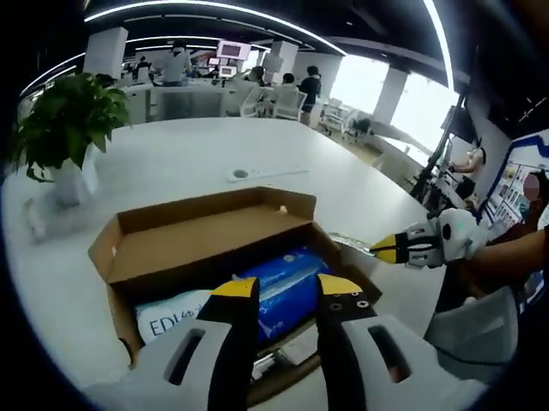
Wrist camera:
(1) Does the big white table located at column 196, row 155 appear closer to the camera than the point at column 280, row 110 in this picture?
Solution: Yep
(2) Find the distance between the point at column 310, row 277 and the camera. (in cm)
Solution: About 22.1 cm
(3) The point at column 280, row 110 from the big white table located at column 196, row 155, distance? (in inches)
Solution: About 108.7 in
